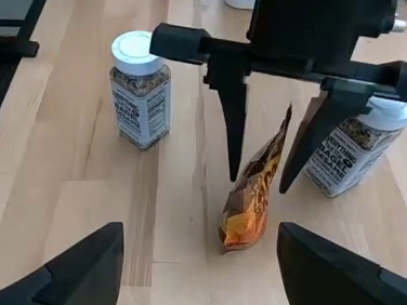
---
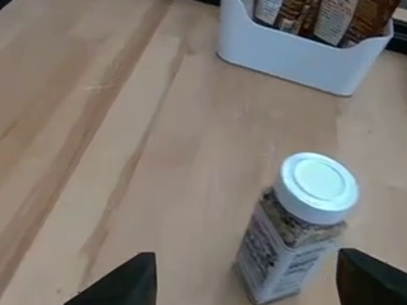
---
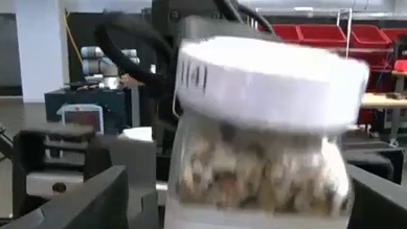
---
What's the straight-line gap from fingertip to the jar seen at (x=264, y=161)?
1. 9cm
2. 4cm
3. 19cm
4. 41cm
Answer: 2. 4cm
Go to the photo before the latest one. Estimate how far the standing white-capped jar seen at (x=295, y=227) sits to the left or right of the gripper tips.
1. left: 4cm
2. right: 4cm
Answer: 2. right: 4cm
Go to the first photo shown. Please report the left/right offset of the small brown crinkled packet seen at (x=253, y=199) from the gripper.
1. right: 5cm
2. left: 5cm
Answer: 1. right: 5cm
